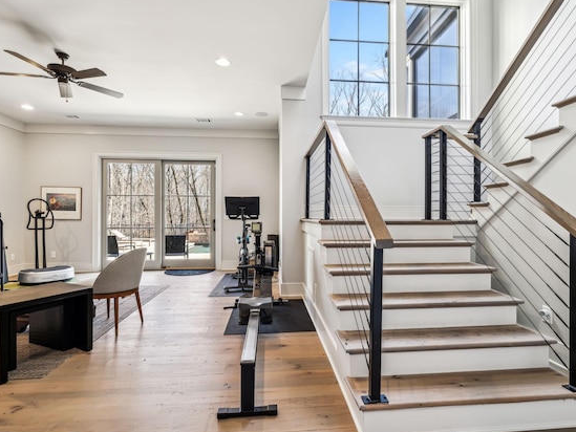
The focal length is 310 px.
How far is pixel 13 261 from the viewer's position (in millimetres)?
5933

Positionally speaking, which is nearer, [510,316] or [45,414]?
[45,414]

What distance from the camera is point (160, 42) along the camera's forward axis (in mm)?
3243

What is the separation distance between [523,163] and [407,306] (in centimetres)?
153

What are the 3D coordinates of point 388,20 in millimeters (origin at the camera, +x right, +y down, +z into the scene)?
(1462, -2827, 4511)

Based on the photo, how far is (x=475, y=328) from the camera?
80.6 inches

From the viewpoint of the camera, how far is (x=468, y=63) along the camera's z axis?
4460 millimetres

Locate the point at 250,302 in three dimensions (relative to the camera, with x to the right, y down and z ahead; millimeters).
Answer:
(-353, 819, 2966)

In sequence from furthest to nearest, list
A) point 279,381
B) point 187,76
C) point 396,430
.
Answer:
1. point 187,76
2. point 279,381
3. point 396,430

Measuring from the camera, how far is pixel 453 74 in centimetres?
455

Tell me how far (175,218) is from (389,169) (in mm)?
4420

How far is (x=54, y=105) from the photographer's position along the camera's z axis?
16.8 feet

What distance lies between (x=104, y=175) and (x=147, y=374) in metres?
5.35

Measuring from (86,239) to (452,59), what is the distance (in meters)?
7.12

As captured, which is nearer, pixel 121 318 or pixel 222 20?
pixel 222 20

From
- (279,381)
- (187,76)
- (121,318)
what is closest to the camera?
(279,381)

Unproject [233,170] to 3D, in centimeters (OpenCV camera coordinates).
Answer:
(-109, -92, 639)

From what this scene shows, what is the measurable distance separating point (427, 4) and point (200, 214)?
5307mm

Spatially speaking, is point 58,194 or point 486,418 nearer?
point 486,418

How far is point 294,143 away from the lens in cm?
412

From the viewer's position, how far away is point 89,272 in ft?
20.3

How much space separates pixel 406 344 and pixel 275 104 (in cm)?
410

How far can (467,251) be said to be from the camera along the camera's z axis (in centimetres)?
260
